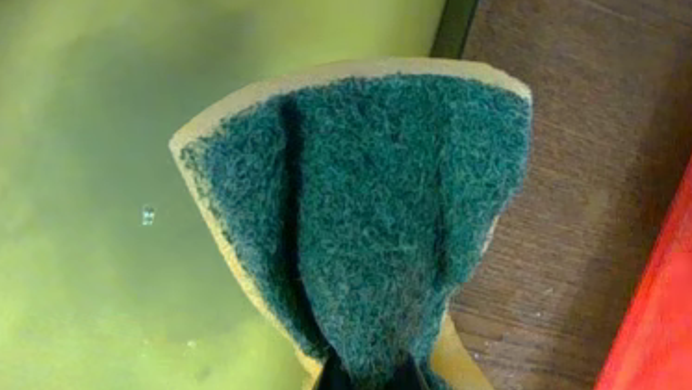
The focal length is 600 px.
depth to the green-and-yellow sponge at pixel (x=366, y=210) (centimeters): 9.9
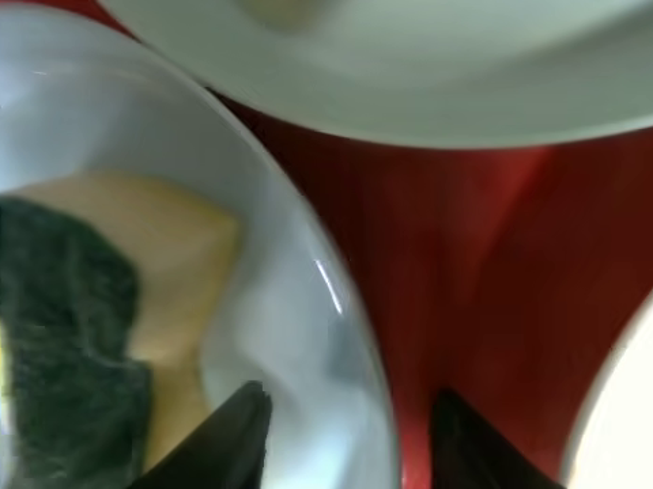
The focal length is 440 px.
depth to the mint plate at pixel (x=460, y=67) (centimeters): 7.9
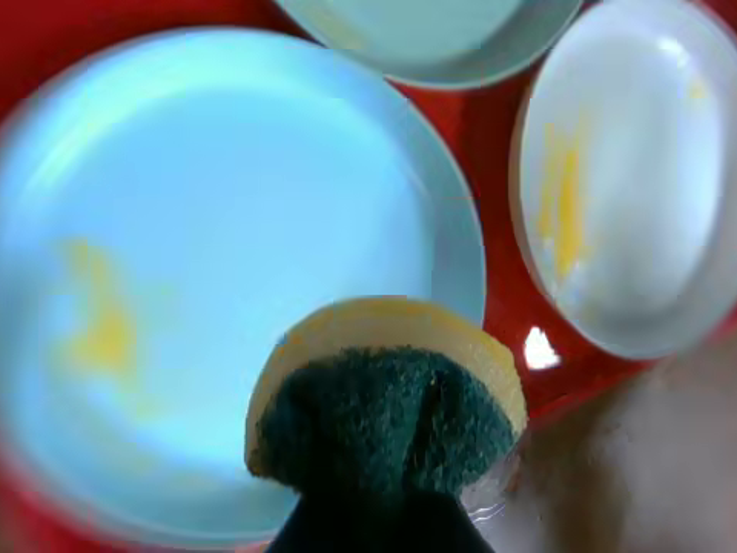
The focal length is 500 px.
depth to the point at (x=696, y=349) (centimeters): 31.1
